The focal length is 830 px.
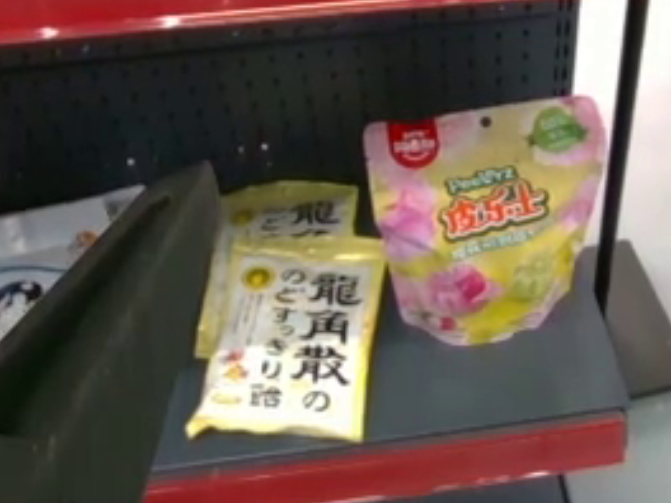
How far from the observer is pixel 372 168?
586 millimetres

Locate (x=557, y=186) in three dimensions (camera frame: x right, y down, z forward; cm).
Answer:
(16.5, -4.6, 59.9)

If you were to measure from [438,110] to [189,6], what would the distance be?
18.41 inches

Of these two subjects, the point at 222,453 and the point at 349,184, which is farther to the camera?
the point at 349,184

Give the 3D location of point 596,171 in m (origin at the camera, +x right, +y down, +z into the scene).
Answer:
(0.194, -0.058, 0.597)

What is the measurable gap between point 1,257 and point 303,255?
247 mm

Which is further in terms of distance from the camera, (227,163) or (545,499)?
(545,499)

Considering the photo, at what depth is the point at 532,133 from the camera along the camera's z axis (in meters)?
0.578

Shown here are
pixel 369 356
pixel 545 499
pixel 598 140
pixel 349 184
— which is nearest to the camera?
pixel 598 140

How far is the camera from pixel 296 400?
65.4cm

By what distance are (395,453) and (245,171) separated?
321mm

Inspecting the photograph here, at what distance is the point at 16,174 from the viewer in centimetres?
82.8

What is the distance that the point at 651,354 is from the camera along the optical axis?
124.8 centimetres

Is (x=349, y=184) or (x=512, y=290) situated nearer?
(x=512, y=290)

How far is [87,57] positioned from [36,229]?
15.3 centimetres

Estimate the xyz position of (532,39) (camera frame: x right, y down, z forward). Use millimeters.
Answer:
(178, -188, 727)

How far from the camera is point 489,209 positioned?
0.608 metres

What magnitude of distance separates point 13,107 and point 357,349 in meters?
0.366

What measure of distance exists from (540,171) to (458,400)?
0.195 metres

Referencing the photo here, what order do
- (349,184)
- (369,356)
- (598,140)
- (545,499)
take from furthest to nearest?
(545,499) > (349,184) > (369,356) > (598,140)

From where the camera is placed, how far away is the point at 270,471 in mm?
650

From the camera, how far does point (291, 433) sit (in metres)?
0.651

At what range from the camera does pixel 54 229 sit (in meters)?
0.767
